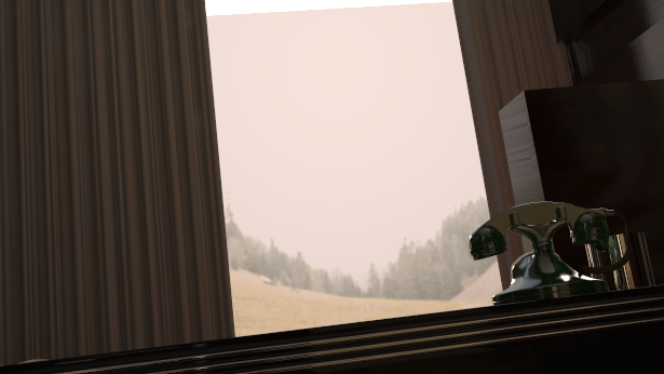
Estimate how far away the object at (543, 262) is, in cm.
127.4
